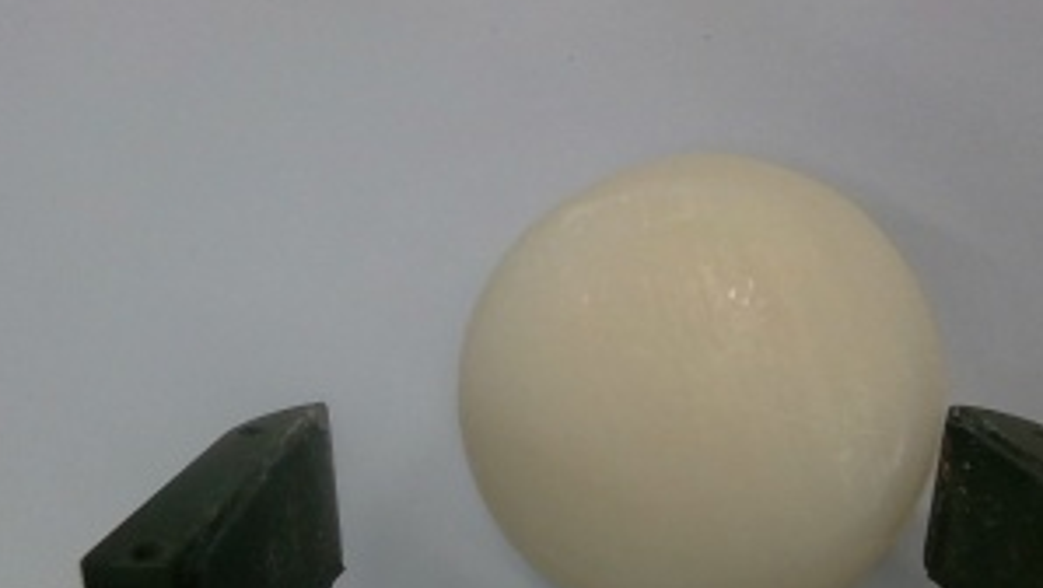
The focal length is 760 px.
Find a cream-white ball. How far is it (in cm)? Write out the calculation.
Pixel: (705, 376)
Edge pixels: (487, 505), (919, 289)
Size in the image = √((919 − 487)² + (505 − 289)²) = 483 px
Physical size ≈ 6.5 cm
Distance from the camera = focal length × physical size ÷ size in the image = 760 × 6.5 ÷ 483 = 10.2 cm
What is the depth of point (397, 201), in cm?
15.2
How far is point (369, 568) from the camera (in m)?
0.139
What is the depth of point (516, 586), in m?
0.132
